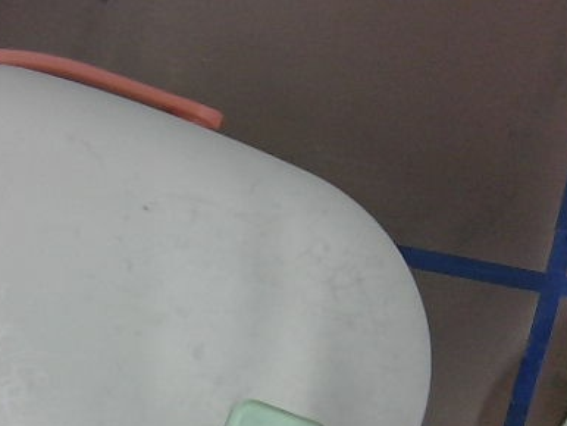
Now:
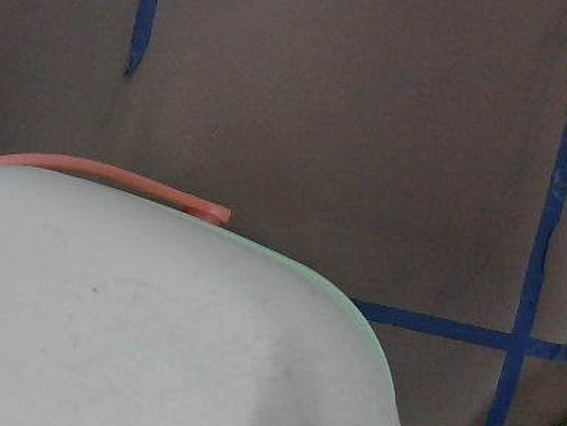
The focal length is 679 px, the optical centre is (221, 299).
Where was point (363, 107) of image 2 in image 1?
[373, 20]
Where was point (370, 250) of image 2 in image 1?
[384, 183]
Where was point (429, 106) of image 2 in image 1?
[448, 16]
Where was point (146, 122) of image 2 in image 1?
[128, 47]
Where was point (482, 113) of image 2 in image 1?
[508, 22]
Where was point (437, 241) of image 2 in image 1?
[459, 171]
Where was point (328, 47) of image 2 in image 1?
out of view
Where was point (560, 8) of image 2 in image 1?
out of view
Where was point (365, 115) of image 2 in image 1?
[375, 29]
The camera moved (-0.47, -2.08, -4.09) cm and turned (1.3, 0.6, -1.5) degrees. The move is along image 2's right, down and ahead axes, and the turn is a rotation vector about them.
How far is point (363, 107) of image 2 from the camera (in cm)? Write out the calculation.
Same point in image 1: (373, 20)
Lens distortion: small
With the camera's turn undone = (373, 20) rotated by (-1.3, -0.6, 1.5) degrees = (371, 42)
Disparity in y = 42 - 107 = -65 px
Pixels from centre = 42 - 299 = -257 px
Depth = (focal length * move down - pixels from centre * move ahead) / disparity = (679 * (-2.08) - (-257) * (-4.09)) / (-65) = (-1412.32 - 1051.13) / (-65) = -2463.45 / (-65) = 37.9 cm
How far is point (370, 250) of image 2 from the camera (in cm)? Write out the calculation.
Same point in image 1: (384, 183)
Lens distortion: small
With the camera's turn undone = (384, 183) rotated by (-1.3, -0.6, 1.5) degrees = (379, 203)
Disparity in y = 203 - 250 = -47 px
Pixels from centre = 203 - 299 = -96 px
Depth = (focal length * move down - pixels from centre * move ahead) / disparity = (679 * (-2.08) - (-96) * (-4.09)) / (-47) = (-1412.32 - 392.64) / (-47) = -1804.96 / (-47) = 38.4 cm
